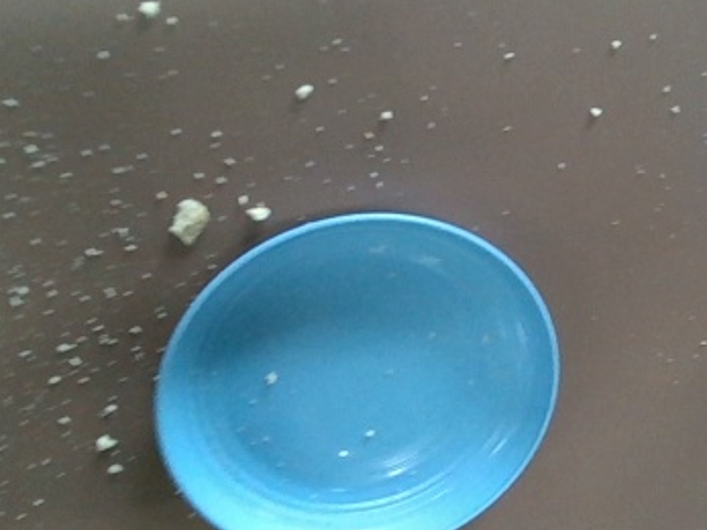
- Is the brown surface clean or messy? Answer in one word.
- Messy
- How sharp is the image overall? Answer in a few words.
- Slightly blurry and grainy
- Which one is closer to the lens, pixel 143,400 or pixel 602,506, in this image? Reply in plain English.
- Between pixel 143,400 and pixel 602,506, the lens is nearest to pixel 143,400.
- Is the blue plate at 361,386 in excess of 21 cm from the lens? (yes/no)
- yes
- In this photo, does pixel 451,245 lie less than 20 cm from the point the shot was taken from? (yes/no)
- no
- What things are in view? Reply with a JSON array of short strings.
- ["blue dish", "pale crumbs", "brown surface"]
